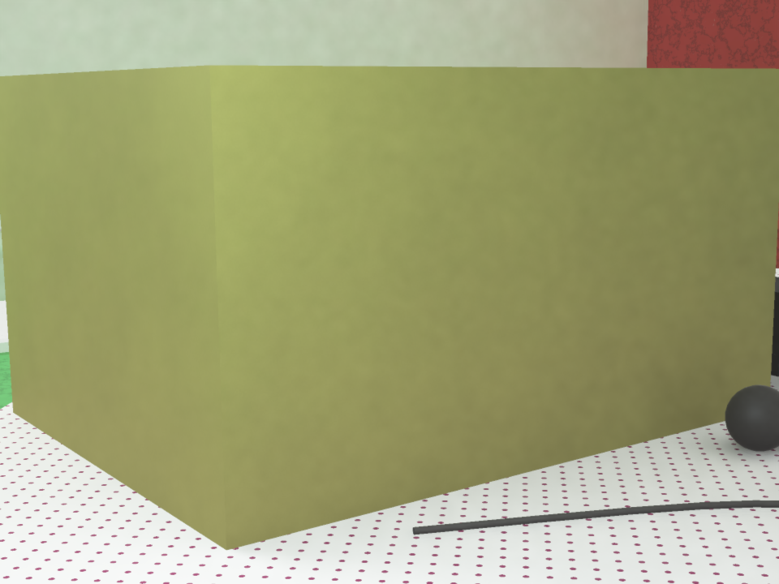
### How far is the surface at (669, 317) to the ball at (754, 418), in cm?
7.8 cm

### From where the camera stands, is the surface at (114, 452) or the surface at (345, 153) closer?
The surface at (345, 153)

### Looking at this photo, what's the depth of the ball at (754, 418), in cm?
66.6 cm

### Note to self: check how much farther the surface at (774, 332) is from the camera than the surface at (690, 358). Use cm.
14.0 cm

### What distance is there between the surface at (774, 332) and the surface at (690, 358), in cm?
17.1 cm

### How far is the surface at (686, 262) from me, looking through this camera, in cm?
70.6 cm

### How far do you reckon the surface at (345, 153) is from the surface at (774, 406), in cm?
29.5 cm

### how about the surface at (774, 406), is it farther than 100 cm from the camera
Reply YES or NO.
NO

